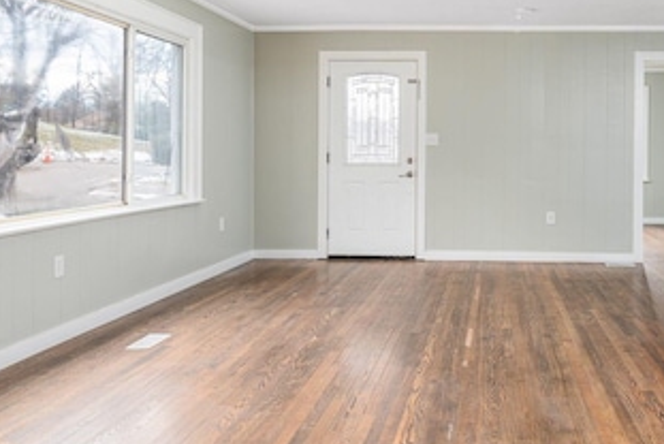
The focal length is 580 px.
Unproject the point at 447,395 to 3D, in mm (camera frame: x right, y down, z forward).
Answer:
(541, 772, 2709)

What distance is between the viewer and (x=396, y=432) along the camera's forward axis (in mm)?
2428

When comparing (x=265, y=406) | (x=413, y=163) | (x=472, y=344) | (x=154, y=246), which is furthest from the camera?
(x=413, y=163)

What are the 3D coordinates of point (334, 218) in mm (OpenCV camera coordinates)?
(76, -57, 6207)

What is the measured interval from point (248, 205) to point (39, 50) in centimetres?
290

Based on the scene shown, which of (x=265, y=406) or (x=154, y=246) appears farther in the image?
(x=154, y=246)

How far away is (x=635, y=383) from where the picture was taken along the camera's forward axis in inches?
105

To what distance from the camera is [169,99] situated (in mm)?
5055

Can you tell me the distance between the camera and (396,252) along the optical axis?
19.9 feet

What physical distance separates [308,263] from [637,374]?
12.3 ft

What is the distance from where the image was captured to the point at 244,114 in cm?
613

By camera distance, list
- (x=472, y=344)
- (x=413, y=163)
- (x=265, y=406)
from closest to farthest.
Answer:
(x=265, y=406) < (x=472, y=344) < (x=413, y=163)

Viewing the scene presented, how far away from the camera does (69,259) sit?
12.8ft

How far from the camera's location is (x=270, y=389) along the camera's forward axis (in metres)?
2.97

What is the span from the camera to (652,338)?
328cm

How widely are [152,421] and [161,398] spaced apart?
0.24m

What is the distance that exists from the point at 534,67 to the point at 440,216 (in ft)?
5.92

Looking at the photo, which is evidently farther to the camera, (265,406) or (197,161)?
(197,161)

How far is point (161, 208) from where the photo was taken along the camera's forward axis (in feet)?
15.7

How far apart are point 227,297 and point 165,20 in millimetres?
2149

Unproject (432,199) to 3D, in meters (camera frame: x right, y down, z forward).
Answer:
(1.05, -0.23, 5.91)

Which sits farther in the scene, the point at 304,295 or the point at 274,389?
the point at 304,295

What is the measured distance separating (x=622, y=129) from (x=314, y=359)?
3884 mm
